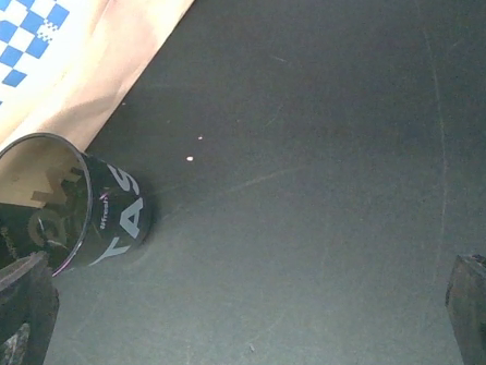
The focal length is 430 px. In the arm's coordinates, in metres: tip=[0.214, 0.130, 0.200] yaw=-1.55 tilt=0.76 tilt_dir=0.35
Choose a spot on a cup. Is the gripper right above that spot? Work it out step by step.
Cup: at (49, 198)
Where the gripper would land: (340, 256)
Gap right in the picture ≈ -0.191 m
Gap up in the picture ≈ 0.038 m
Picture right, in the arm's axes = (cos(yaw), sin(yaw)) = (cos(-1.55), sin(-1.55)) = (0.021, -1.000)
Picture up, in the arm's axes = (-sin(yaw), cos(yaw)) = (1.000, 0.021)
Move = gap right × picture right + gap up × picture up = -0.191 × (0.021, -1.000) + 0.038 × (1.000, 0.021) = (0.034, 0.192) m
Goal = tip + move = (0.214, 0.130) + (0.034, 0.192) = (0.248, 0.322) m
Distance to move = √(0.034² + 0.192²) = 0.195 m
Lined up (within 0.02 m)? 0.195 ≥ 0.02, so no
